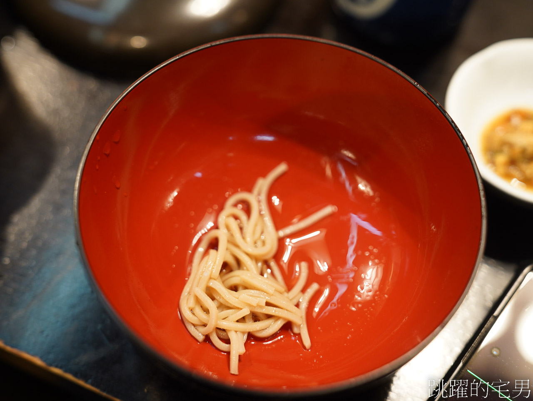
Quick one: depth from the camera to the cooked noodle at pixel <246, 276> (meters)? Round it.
Roughly 0.16 m.
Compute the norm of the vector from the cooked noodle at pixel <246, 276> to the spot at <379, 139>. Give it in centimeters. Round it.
Estimated: 6 cm.
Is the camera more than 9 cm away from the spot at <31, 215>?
yes
